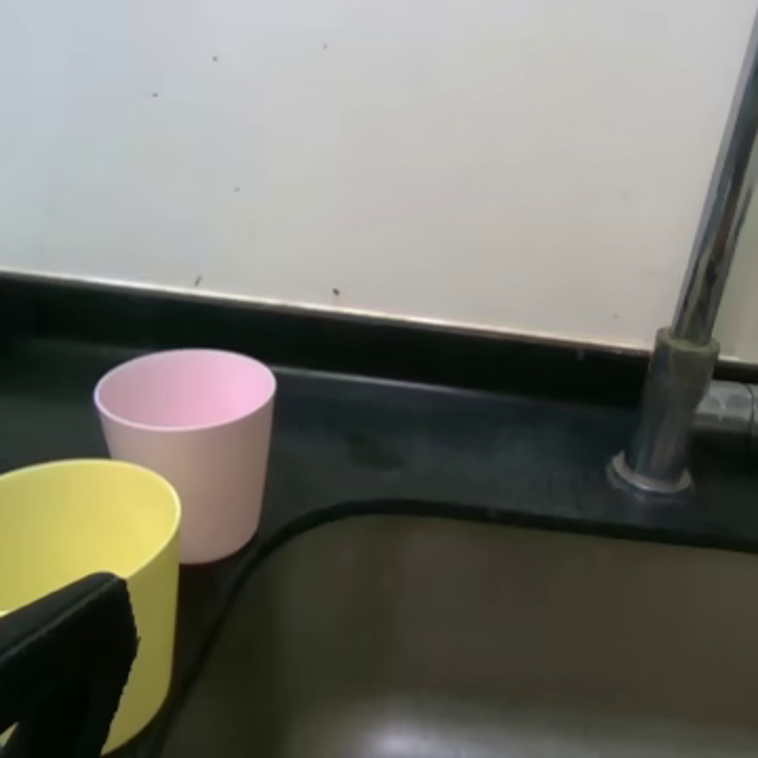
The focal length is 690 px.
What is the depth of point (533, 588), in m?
0.411
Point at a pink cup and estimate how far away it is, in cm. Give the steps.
Position in the image: (186, 399)
Endpoints: (185, 350), (185, 561)
Apparent span = 561 − 350 = 211 px
Actual span ≈ 10.3 cm
Depth = focal length × actual span ÷ apparent span = 690 × 10.3 ÷ 211 = 33.7 cm
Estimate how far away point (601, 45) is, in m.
0.430
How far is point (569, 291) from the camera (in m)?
0.498
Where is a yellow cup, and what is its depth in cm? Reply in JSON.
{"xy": [70, 519], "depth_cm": 25.7}
